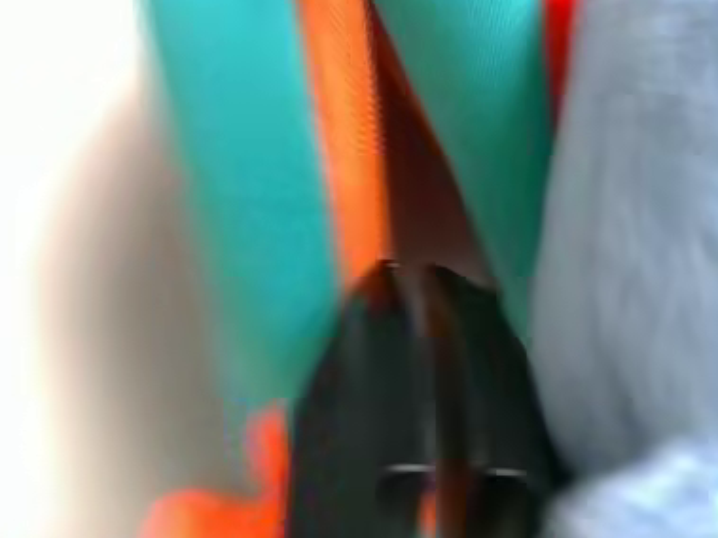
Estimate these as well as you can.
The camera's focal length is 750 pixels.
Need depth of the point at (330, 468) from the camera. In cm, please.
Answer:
Around 8.2 cm
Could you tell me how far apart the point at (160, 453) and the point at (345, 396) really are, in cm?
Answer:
Around 21.1 cm
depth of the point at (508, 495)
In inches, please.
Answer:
Around 3.2 in
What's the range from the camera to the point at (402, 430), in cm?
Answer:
Around 8.6 cm
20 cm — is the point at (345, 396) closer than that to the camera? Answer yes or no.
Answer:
Yes
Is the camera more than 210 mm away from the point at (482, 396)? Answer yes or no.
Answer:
No
